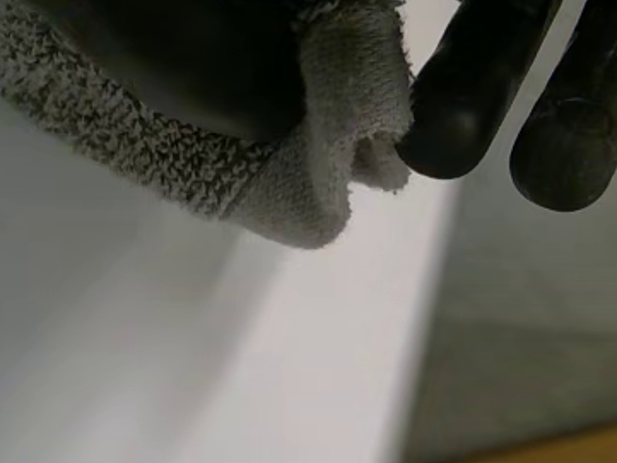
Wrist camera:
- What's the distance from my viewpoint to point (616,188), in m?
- The depth is 0.707 m.
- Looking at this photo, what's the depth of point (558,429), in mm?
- The depth is 965 mm.
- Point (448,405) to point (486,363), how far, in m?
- Looks like 0.115 m.
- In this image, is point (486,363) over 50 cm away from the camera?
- yes
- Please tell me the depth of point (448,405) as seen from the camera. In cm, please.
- The depth is 100.6 cm.
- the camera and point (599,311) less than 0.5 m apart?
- no
